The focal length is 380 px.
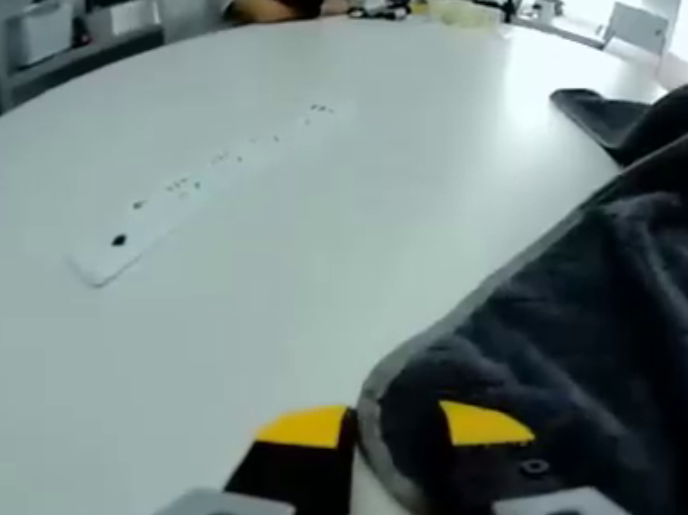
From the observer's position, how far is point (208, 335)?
15.4 centimetres

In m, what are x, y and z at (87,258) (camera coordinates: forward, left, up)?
(0.191, 0.156, -0.003)

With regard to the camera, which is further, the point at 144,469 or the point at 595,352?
the point at 595,352

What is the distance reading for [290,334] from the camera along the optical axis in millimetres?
156

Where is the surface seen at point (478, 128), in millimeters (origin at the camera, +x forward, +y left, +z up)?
(338, -128, 126)

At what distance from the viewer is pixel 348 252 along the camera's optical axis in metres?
0.196

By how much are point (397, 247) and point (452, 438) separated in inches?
4.76

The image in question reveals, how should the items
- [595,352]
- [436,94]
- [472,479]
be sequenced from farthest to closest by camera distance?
[436,94]
[595,352]
[472,479]

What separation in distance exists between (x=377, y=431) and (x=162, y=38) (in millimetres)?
2018

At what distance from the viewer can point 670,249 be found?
0.158 meters

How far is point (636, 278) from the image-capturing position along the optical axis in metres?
0.145

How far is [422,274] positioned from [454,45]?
0.750 metres

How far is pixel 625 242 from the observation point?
162 millimetres

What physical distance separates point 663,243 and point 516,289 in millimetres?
105

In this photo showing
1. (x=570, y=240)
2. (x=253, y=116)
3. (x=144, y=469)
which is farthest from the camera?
(x=253, y=116)

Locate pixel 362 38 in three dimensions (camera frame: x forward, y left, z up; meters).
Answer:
(0.710, -0.024, 0.460)

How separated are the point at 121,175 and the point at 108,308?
14.7 centimetres

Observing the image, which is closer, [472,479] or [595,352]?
[472,479]

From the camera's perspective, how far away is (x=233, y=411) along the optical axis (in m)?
0.128

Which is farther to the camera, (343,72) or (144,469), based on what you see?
(343,72)

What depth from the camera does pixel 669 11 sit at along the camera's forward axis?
10.534 ft

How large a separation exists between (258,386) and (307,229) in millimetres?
98

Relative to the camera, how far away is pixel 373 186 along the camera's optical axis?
0.246 meters
